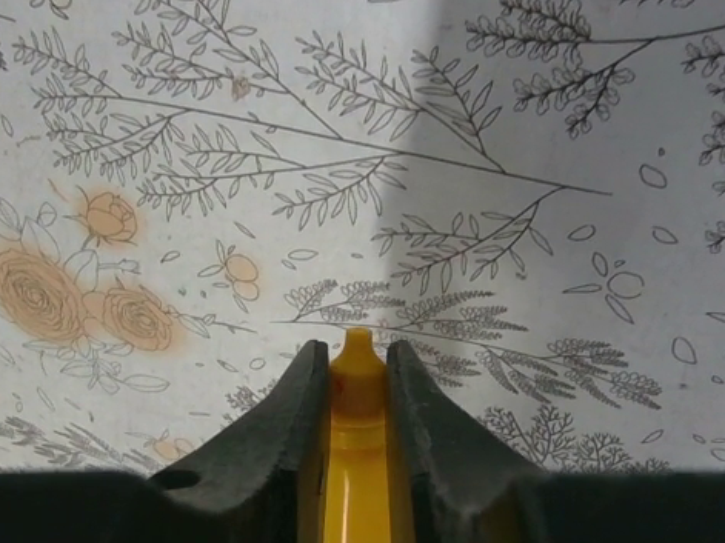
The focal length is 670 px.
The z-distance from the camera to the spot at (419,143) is 15.8 centimeters.
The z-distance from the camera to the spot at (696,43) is 12.9 centimeters.
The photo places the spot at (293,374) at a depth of 11.8 centimeters.
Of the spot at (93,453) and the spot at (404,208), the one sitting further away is the spot at (93,453).
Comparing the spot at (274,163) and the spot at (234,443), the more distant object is the spot at (274,163).
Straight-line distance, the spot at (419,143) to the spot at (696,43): 6.1 centimeters.
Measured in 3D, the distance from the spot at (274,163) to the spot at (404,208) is 3.6 centimeters.
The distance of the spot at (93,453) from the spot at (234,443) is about 22.5 centimeters.
